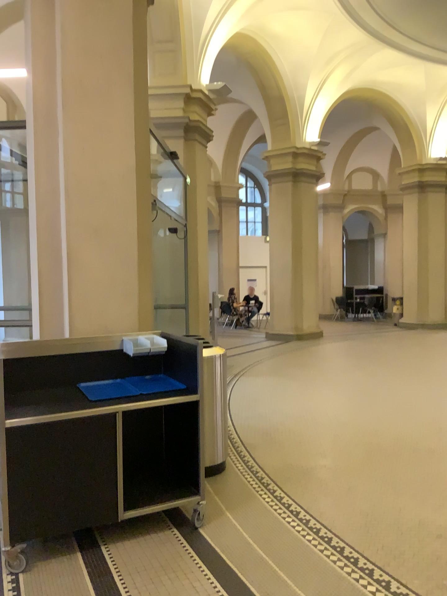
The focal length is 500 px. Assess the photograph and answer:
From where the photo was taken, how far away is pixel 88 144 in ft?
12.0

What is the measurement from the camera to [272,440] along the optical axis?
4715 millimetres

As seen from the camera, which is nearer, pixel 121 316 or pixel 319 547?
pixel 319 547

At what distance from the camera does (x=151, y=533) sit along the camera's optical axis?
3.08 meters

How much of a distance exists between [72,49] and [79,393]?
2.45 meters

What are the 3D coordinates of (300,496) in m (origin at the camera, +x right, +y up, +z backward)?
(0.55, -1.43, -3.57)

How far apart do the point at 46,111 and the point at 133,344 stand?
1857 millimetres

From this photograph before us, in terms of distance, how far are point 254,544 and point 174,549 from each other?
466 mm

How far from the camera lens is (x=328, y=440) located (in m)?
4.69

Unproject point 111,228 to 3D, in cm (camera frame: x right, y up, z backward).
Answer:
(-85, 52, -377)

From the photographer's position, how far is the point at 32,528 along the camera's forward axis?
279cm

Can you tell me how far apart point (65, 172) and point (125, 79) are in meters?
0.85

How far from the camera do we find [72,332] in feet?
12.1

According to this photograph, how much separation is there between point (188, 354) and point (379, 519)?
1642 mm

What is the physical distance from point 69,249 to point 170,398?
1401 mm

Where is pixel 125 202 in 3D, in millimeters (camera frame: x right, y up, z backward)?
(-757, 719, -3816)

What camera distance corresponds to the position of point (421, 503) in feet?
11.4

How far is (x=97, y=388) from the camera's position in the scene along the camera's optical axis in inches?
131

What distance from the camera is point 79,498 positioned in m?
2.90

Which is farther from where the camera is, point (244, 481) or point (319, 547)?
point (244, 481)
